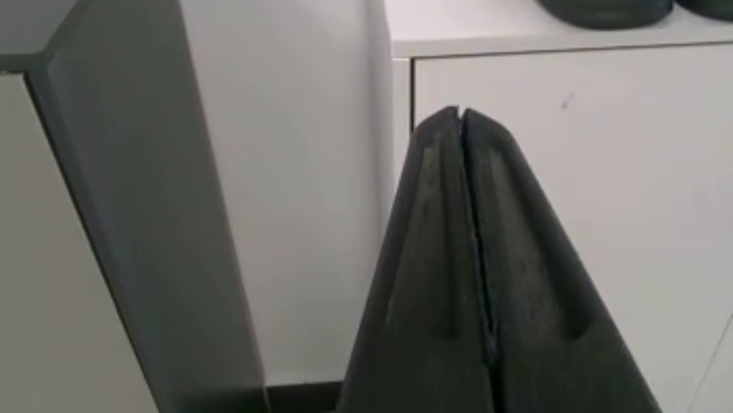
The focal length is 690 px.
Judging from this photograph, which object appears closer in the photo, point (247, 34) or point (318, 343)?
point (247, 34)

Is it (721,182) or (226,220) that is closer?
(721,182)

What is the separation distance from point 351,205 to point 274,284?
0.148 metres

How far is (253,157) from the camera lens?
2.182 ft

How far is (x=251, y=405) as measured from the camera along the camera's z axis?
2.646 feet

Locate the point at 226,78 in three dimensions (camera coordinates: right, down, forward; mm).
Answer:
(-124, -114, 603)

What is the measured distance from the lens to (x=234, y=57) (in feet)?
1.931

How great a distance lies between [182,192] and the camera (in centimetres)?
52.7

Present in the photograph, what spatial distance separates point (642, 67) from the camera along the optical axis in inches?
12.76

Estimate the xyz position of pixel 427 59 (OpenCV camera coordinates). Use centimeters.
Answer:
(2.8, -6.8, 31.1)

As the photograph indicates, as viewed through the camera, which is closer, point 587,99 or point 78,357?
point 587,99

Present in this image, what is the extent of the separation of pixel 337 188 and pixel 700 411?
386mm

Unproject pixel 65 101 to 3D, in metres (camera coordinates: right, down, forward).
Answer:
(-0.140, -0.050, 0.322)

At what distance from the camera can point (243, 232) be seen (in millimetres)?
729

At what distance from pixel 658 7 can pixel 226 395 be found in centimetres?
53.5

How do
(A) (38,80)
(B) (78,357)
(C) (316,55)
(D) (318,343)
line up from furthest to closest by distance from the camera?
(D) (318,343) → (C) (316,55) → (B) (78,357) → (A) (38,80)

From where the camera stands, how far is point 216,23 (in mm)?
565

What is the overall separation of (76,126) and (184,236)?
206 millimetres

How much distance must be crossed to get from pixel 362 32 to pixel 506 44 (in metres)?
0.287

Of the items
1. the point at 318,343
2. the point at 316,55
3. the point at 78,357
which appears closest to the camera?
the point at 78,357

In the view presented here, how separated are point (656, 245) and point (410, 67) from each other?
206 mm

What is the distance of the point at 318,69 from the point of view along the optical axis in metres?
0.603

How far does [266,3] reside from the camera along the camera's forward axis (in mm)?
556
